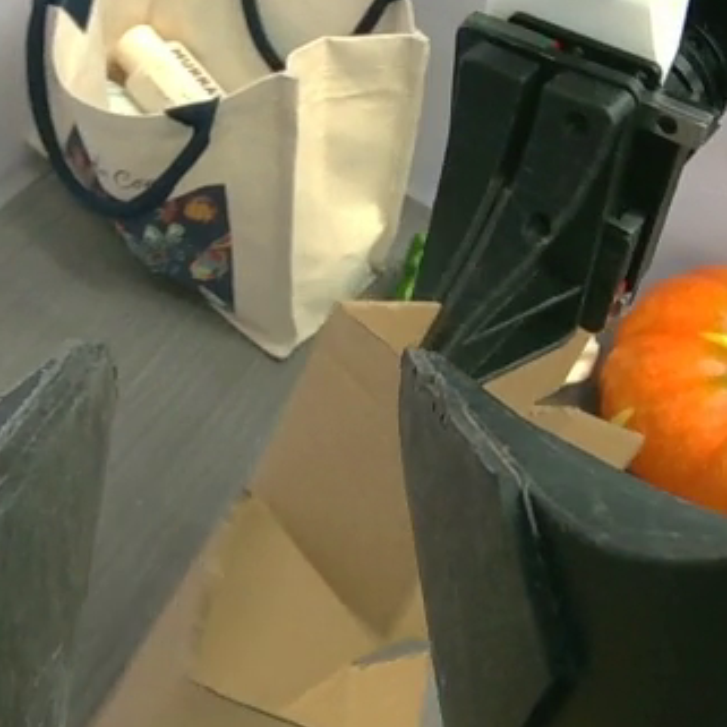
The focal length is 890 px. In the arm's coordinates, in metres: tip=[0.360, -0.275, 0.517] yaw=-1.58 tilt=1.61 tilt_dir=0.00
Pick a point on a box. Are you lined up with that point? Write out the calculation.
Box: at (306, 565)
Where the gripper would land if lowered vertically: (199, 582)
Error right in the picture ≈ 0.029 m
Error up in the picture ≈ 0.009 m
Picture right, in the arm's axes = (cos(yaw), sin(yaw)) = (cos(-1.58), sin(-1.58)) = (-0.009, -1.000)
Picture up, in the arm's axes = (-sin(yaw), cos(yaw)) = (1.000, -0.009)
Move = error right × picture right + error up × picture up = 0.029 × (-0.009, -1.000) + 0.009 × (1.000, -0.009) = (0.009, -0.029) m
New position = tip + move = (0.360, -0.275) + (0.009, -0.029) = (0.369, -0.304) m
Distance to move = √(0.009² + (-0.029)²) = 0.030 m
Lined up (within 0.02 m)? 0.030 ≥ 0.02, so no
